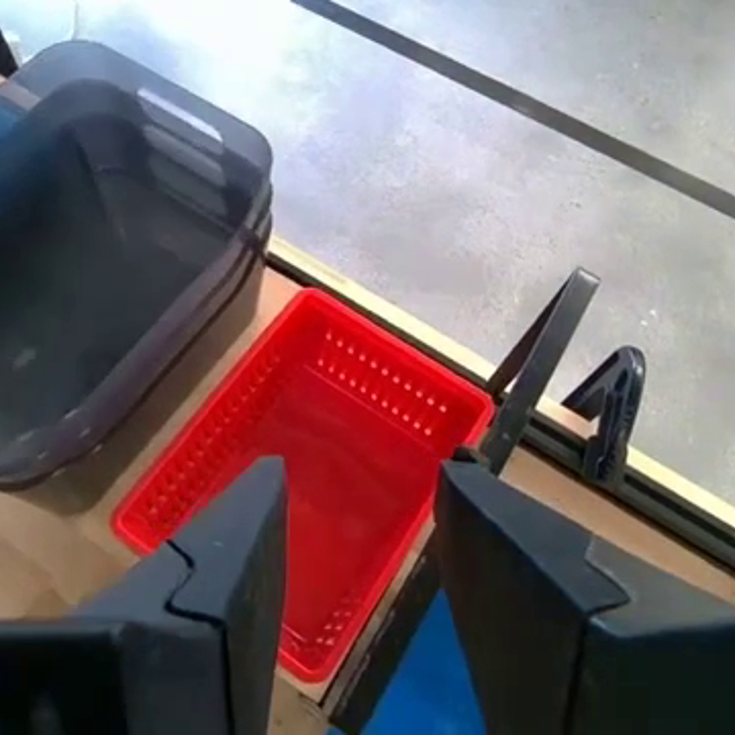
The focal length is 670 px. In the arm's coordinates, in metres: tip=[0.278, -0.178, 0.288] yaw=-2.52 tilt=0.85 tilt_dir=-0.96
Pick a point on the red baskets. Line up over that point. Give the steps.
Red baskets: pixel (311, 460)
Where the gripper would land: (314, 653)
Offset right in the picture ≈ -0.003 m
Offset up in the picture ≈ 0.097 m
Picture right, in the arm's axes = (cos(yaw), sin(yaw)) = (cos(-2.52), sin(-2.52)) = (-0.813, -0.582)
Picture up, in the arm's axes = (-sin(yaw), cos(yaw)) = (0.582, -0.813)
Move = offset right × picture right + offset up × picture up = -0.003 × (-0.813, -0.582) + 0.097 × (0.582, -0.813) = (0.059, -0.077) m
Target = tip + move = (0.278, -0.178) + (0.059, -0.077) = (0.337, -0.255) m
Length of the move = √(0.059² + (-0.077)²) = 0.097 m
Lined up to begin with (within 0.02 m)? 0.097 ≥ 0.02, so no
